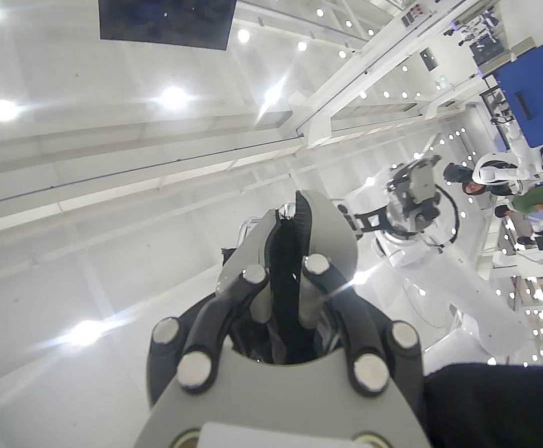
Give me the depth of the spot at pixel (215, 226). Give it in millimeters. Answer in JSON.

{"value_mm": 3483}

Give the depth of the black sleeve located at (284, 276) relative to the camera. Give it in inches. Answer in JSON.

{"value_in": 4.5}

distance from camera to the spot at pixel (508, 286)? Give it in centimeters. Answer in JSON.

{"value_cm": 557.4}

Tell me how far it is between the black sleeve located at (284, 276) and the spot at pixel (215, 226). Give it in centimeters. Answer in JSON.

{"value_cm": 345.8}

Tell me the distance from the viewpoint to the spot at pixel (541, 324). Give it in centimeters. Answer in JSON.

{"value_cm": 504.3}

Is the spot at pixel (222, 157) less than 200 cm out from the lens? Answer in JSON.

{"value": false}

